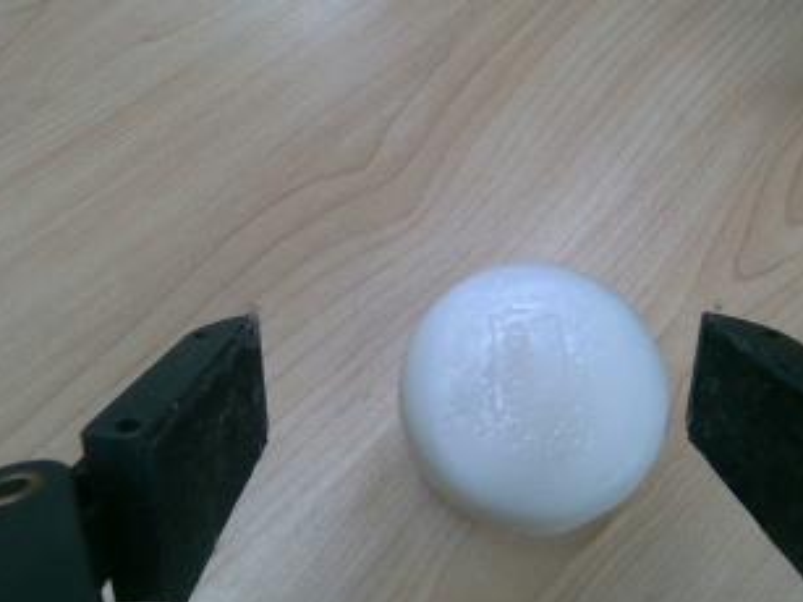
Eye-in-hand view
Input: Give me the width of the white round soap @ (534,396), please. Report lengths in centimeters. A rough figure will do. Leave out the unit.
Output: 6
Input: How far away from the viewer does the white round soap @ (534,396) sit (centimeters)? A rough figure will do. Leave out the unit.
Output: 13
